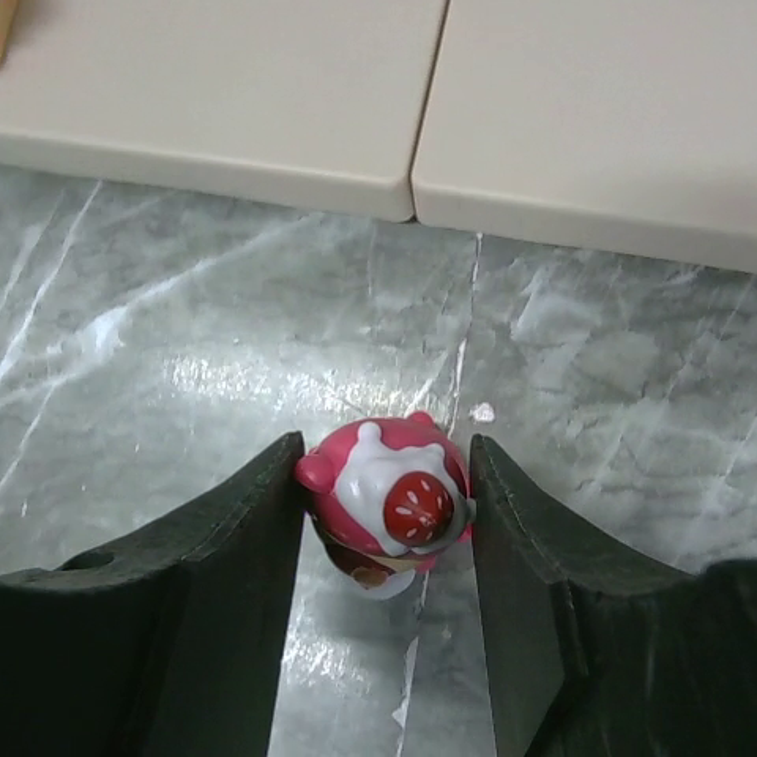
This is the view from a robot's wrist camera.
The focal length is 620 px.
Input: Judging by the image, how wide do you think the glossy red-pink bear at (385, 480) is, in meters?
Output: Approx. 0.036 meters
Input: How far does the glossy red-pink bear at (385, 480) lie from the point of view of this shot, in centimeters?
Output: Approx. 12.2 centimeters
